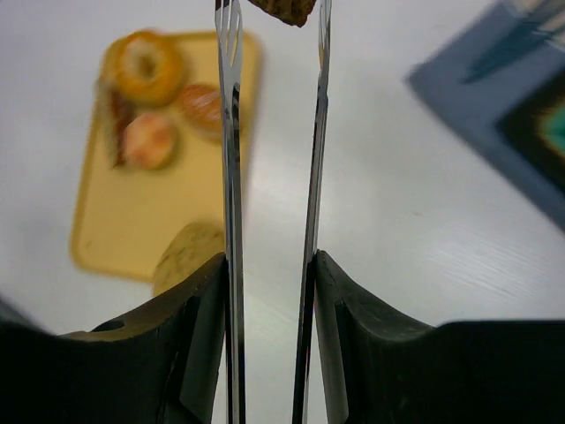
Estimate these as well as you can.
Point column 522, row 28 — depth?
Answer:
32.4 centimeters
Okay, point column 427, row 292 versus point column 112, row 170: which one's closer to the camera?
Answer:
Point column 427, row 292
At what distance from the camera does point column 207, row 210 appear?
Answer:
39.2 centimeters
the camera and point column 508, row 104 less than 18 centimeters apart? Return a boolean.
Answer:
False
Quick one: depth of point column 258, row 312?
Answer:
36.3 centimeters
From this vantage point, how far off is point column 278, row 275?
Answer:
36.2 centimeters
